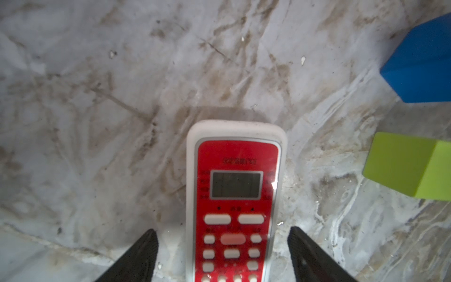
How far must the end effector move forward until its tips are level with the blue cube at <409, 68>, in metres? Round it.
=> Close to 0.03m.
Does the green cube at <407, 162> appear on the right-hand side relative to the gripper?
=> yep
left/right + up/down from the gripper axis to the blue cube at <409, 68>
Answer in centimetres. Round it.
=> You'd move 10cm right and 9cm up.
